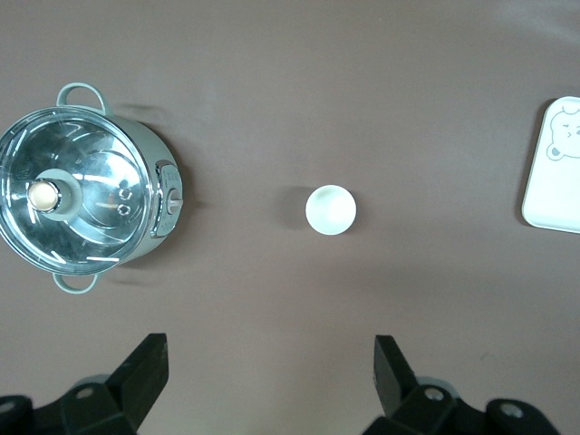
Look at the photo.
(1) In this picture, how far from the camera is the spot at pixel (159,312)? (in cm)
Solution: 66.1 centimetres
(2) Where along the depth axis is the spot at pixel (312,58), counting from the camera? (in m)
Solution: 0.590 metres
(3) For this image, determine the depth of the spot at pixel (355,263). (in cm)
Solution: 63.7 centimetres
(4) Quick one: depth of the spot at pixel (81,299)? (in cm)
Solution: 66.2 centimetres
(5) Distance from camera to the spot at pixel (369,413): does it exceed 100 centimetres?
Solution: no
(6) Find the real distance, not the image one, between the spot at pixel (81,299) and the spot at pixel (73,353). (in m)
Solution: 0.113 metres
